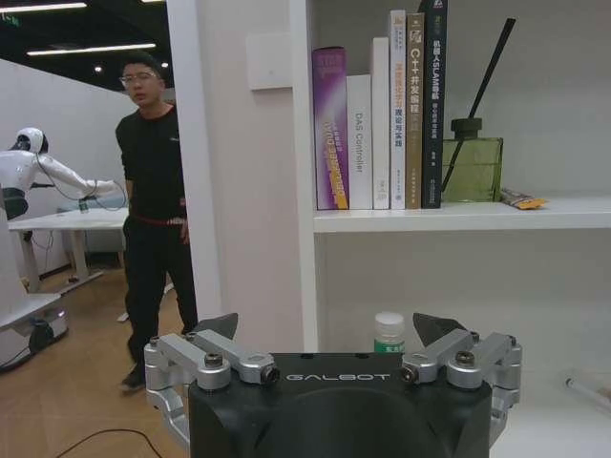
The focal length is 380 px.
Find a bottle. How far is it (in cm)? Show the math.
Pixel: (389, 341)
Opposite edges: (376, 332), (403, 332)
Span in the image = 403 - 376 = 27 px
Actual span ~ 3.5 cm
Distance = focal length * actual span / span in the image = 380 * 3.5 / 27 = 49.3 cm
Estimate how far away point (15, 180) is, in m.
2.328
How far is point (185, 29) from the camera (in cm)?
64.7
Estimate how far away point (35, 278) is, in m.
3.091
